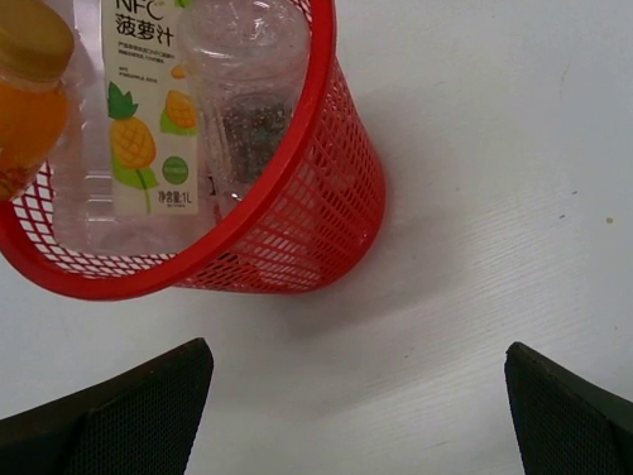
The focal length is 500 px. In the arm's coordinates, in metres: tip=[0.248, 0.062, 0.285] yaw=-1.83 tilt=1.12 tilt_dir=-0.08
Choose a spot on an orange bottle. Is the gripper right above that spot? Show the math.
Orange bottle: at (22, 39)
Where the gripper would land: (487, 382)
Gap right in the picture ≈ -0.174 m
Gap up in the picture ≈ 0.152 m
Picture right, in the arm's axes = (cos(yaw), sin(yaw)) = (cos(-1.83), sin(-1.83)) = (-0.256, -0.967)
Picture up, in the arm's axes = (-sin(yaw), cos(yaw)) = (0.967, -0.256)
Move = gap right * picture right + gap up * picture up = -0.174 * (-0.256, -0.967) + 0.152 * (0.967, -0.256) = (0.192, 0.129) m
New position = tip + move = (0.248, 0.062) + (0.192, 0.129) = (0.440, 0.191) m
Length of the move = sqrt(0.192^2 + 0.129^2) = 0.231 m
Lined up (within 0.02 m)? 0.231 >= 0.02, so no
